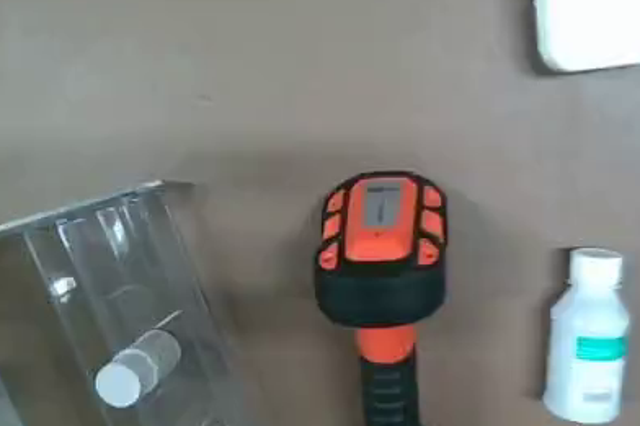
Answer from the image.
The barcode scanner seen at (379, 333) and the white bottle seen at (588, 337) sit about 13cm from each other.
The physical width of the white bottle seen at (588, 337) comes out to 4cm.
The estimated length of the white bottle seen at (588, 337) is 10cm.
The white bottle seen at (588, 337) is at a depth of 36cm.
